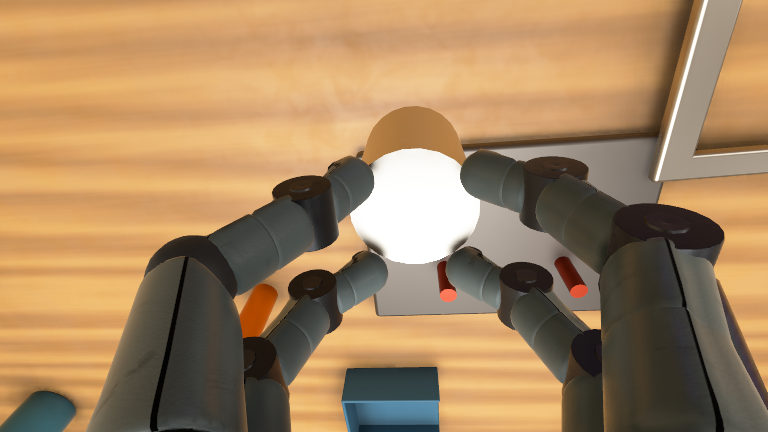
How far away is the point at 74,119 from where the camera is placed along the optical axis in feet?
1.204

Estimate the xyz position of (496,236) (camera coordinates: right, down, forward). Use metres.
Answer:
(0.112, 0.020, 0.387)

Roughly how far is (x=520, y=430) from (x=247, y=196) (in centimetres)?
50.0

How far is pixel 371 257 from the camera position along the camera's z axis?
14.0 cm

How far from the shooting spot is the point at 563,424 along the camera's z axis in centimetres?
8.6

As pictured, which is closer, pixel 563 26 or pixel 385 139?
pixel 385 139

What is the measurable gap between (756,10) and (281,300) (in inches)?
20.08

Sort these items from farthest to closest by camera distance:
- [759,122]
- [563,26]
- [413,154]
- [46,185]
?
1. [46,185]
2. [759,122]
3. [563,26]
4. [413,154]

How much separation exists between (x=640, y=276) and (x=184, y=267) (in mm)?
80

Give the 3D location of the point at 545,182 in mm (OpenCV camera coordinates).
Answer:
(41, -9, 98)

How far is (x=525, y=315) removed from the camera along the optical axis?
0.112m

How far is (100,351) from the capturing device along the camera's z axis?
0.526 meters

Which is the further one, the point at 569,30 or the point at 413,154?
the point at 569,30

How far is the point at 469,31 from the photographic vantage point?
1.026ft

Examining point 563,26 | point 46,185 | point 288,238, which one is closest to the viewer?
point 288,238

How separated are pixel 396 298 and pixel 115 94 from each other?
13.33 inches

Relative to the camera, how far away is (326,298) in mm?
123

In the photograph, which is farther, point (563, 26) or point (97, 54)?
point (97, 54)

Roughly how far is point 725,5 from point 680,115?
7.7cm

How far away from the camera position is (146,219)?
41.8 cm

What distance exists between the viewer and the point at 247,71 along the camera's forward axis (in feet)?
1.106

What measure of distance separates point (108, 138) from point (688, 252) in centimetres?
45.1

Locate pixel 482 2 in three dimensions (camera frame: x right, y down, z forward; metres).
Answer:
(0.077, -0.167, 0.302)
